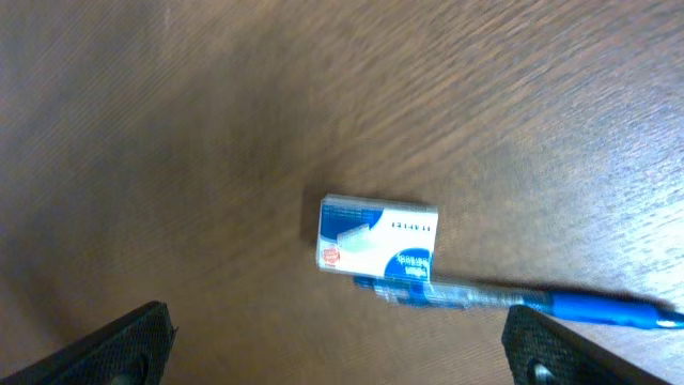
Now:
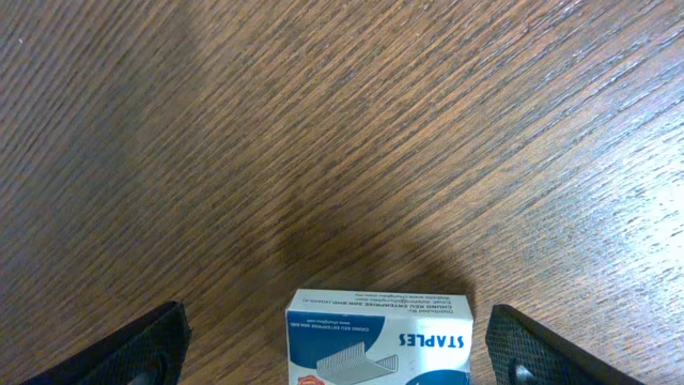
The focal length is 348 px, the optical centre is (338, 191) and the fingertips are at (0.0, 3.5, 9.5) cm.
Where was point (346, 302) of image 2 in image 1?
[360, 202]
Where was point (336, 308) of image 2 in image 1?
[353, 204]
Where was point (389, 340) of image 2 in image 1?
[385, 225]
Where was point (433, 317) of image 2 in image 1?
[414, 212]
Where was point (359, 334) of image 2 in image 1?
[366, 219]
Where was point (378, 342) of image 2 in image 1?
[378, 225]
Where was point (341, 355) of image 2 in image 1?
[353, 231]
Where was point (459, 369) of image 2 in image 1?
[427, 248]
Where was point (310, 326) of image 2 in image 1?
[336, 214]
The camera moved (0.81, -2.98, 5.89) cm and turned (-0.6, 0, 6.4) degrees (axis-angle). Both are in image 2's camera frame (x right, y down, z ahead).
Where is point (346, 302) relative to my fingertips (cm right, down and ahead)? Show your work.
Match in image 1: (360, 202)
Lens distortion: small
Without the rotation = (360, 202) rotated by (0.6, 0, -6.4) degrees = (361, 196)
Parallax in y = 196 - 302 = -106 px
Pixels from centre = 196 - 191 = 5 px
Depth = (focal length × move down - pixels from centre × move ahead) / parallax = (348 × (-2.98) - 5 × 5.89) / (-106) = (-1037.04 - 29.45) / (-106) = -1066.49 / (-106) = 10.1 cm
Right of the camera = (x - centre x) × depth / focal length = (346 - 338) × 10.1 / 348 = 0.2 cm
Down from the camera = (y - centre y) × depth / focal length = (302 - 191) × 10.1 / 348 = 3.2 cm
Offset = (right, down, depth) - fingertips = (0.2, 3.2, 10.1) - (0.0, 3.5, 9.5) = (0.2, -0.3, 0.6) cm
Would closing now pinch that exact spot? maybe
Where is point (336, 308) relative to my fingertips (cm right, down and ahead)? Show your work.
Match in image 1: (353, 204)
Lens distortion: small
Without the rotation = (353, 204) rotated by (0.6, 0, -6.4) degrees = (354, 199)
Parallax in y = 199 - 308 = -109 px
Pixels from centre = 199 - 191 = 8 px
Depth = (focal length × move down - pixels from centre × move ahead) / parallax = (348 × (-2.98) - 8 × 5.89) / (-109) = (-1037.04 - 47.12) / (-109) = -1084.16 / (-109) = 9.9 cm
Right of the camera = (x - centre x) × depth / focal length = (336 - 338) × 9.9 / 348 = -0.1 cm
Down from the camera = (y - centre y) × depth / focal length = (308 - 191) × 9.9 / 348 = 3.3 cm
Offset = (right, down, depth) - fingertips = (-0.1, 3.3, 9.9) - (0.0, 3.5, 9.5) = (-0.1, -0.2, 0.4) cm
Would closing now pinch that exact spot? maybe
